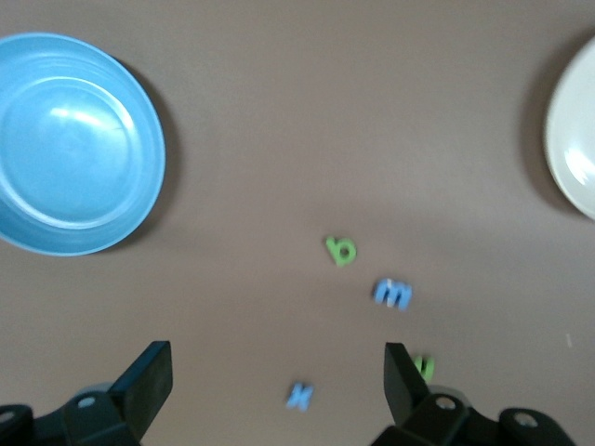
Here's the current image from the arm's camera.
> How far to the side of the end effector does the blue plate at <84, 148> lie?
Left by 199 mm
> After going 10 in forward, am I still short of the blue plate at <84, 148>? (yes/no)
No
